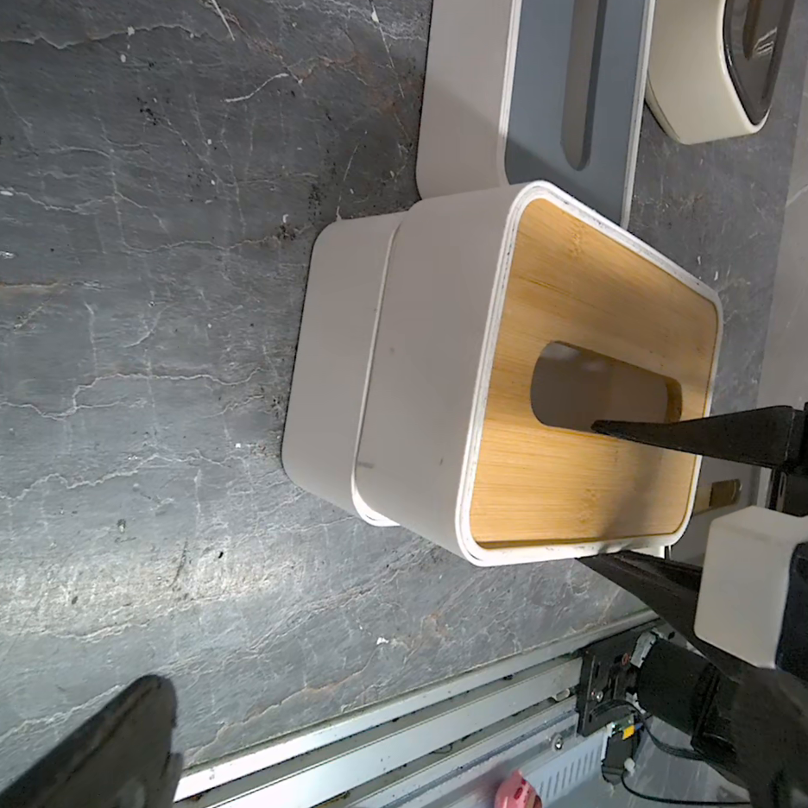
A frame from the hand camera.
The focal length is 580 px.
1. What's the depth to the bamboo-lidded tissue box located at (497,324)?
Roughly 18.7 centimeters from the viewpoint.
